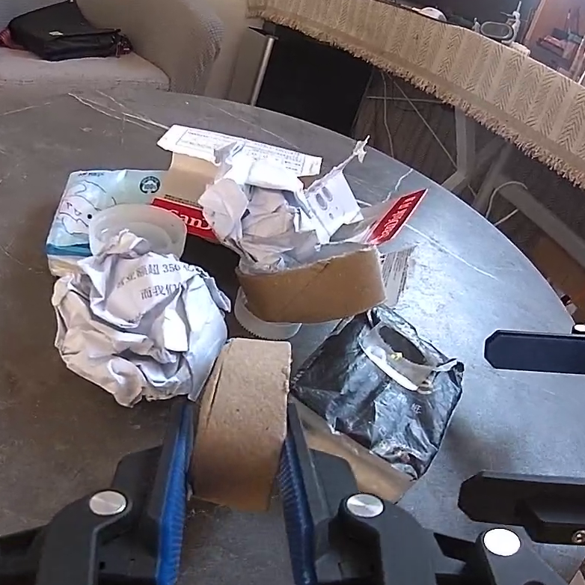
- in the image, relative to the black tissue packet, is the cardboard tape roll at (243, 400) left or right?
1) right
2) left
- 2
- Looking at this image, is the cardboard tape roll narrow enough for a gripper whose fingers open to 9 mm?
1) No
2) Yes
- 1
